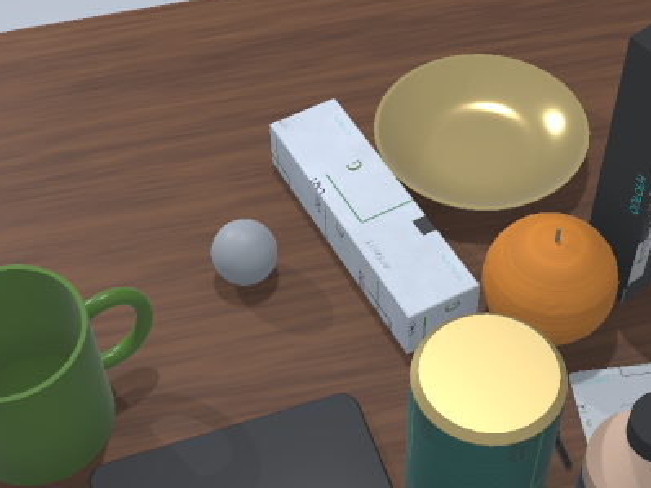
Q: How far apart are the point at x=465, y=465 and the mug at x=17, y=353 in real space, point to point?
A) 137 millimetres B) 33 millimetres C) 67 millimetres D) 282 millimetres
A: D)
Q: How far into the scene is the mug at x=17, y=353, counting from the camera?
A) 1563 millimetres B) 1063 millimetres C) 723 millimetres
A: C)
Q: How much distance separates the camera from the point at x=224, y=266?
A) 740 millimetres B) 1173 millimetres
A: A)
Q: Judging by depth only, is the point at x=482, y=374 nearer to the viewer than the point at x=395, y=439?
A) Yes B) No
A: A)
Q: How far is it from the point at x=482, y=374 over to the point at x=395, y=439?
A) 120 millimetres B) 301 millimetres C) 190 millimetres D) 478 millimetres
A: A)
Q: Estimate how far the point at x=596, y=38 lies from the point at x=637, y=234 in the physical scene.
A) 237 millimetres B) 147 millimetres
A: A)
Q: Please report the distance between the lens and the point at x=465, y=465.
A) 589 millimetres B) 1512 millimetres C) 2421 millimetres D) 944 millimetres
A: A)
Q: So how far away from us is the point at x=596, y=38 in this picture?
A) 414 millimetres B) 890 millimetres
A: B)
